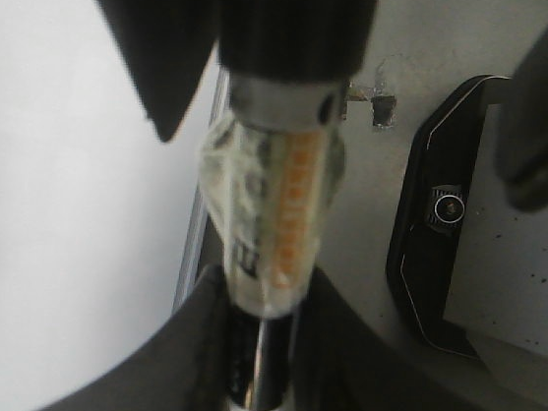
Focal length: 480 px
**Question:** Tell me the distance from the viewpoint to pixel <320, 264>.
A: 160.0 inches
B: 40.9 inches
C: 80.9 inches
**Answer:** B

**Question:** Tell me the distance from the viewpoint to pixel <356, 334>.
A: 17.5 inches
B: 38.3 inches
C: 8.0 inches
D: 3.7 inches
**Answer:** D

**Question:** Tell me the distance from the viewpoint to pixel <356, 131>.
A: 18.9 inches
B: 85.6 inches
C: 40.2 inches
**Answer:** C

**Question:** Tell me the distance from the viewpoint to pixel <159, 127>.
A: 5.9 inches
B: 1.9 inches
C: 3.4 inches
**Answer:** C

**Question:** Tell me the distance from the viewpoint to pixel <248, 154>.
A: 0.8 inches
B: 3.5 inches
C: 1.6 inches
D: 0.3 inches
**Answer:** B

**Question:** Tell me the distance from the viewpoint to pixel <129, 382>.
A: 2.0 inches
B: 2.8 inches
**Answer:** B

